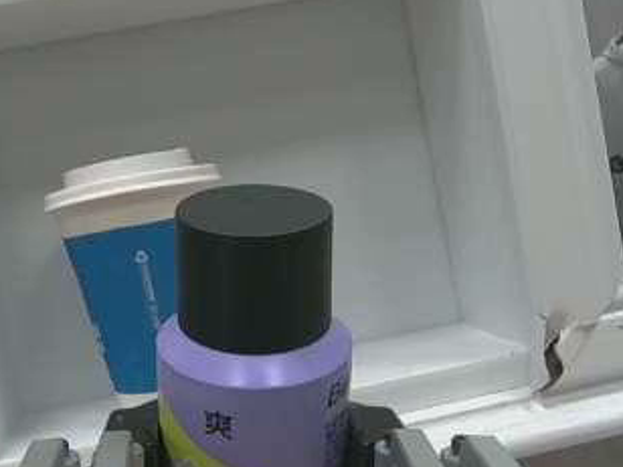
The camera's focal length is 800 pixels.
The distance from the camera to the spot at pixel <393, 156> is 482 mm.
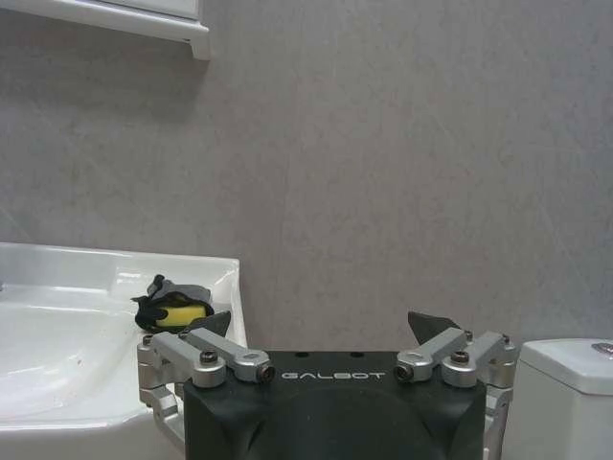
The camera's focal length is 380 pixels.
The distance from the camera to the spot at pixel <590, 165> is 893 mm.
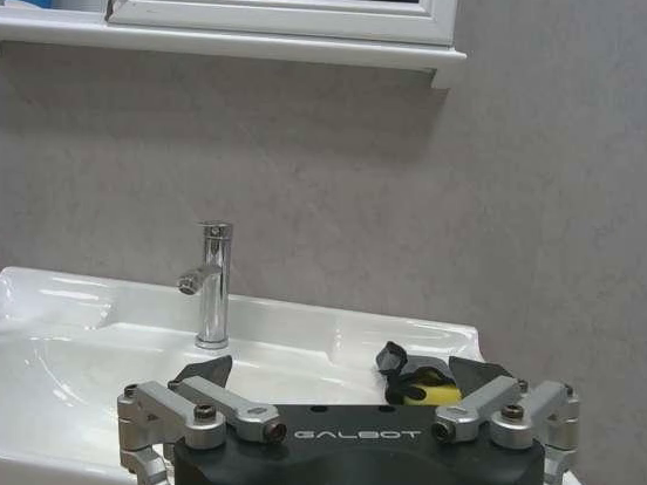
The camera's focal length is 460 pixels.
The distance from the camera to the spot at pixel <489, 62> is 715 mm.
